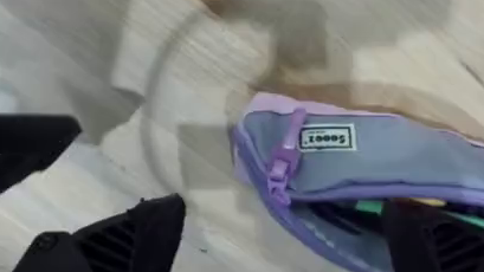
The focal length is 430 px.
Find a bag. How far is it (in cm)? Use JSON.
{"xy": [330, 159], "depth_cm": 27.1}
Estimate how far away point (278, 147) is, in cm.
26.5
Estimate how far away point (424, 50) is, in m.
0.32
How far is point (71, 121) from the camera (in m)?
0.23
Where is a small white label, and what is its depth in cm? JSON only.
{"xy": [322, 136], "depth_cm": 28.2}
